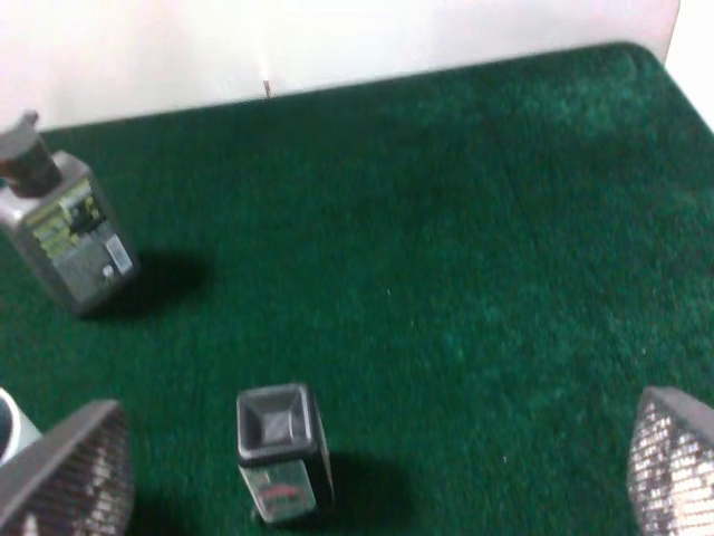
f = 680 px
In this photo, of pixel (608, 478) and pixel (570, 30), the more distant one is pixel (570, 30).
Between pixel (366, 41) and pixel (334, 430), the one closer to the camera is pixel (334, 430).
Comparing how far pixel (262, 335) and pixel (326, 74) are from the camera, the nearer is pixel (262, 335).
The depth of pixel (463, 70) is 670mm.
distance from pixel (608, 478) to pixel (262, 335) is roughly 237mm
